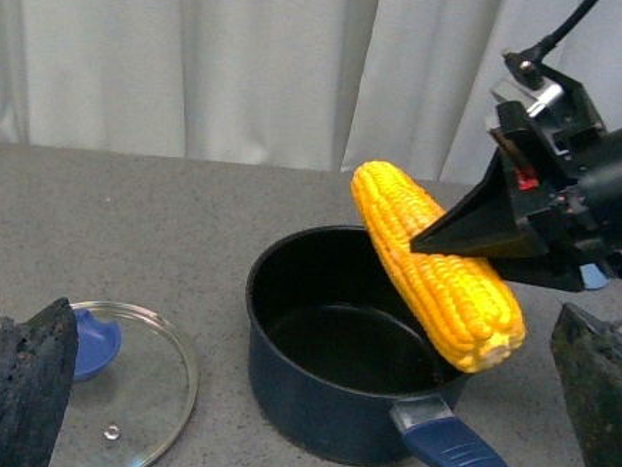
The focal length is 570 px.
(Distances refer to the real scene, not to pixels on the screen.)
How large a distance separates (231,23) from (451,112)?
27.9cm

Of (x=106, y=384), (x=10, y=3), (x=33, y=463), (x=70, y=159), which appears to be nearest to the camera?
(x=33, y=463)

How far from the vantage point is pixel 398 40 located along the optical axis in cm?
61.6

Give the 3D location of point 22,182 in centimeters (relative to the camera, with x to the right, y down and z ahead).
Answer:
(-33.5, -5.9, 63.1)

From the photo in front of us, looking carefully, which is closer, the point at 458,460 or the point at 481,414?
the point at 458,460

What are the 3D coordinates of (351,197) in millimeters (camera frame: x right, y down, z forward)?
(47, -43, 685)

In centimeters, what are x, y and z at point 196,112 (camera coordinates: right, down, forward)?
(-14.2, -15.0, 69.3)

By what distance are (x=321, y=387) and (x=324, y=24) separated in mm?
415

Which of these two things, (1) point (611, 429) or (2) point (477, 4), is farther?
(2) point (477, 4)

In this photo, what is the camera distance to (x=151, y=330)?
1.530ft

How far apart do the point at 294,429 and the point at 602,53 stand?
1.762 feet

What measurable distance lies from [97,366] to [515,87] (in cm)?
29.9

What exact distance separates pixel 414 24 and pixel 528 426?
1.327 ft

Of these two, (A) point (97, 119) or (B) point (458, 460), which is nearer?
(B) point (458, 460)

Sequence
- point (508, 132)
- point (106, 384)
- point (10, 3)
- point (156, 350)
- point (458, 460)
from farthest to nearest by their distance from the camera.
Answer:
point (10, 3) > point (156, 350) > point (106, 384) > point (458, 460) > point (508, 132)

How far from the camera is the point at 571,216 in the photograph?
265mm

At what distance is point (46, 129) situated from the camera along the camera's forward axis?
0.697 meters

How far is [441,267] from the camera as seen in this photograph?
0.310m

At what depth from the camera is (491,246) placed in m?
0.293

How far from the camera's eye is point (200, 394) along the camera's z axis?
0.423 meters

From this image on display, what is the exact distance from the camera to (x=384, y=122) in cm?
68.1

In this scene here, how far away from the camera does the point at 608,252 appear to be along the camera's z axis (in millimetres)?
276

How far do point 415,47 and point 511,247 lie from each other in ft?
1.304
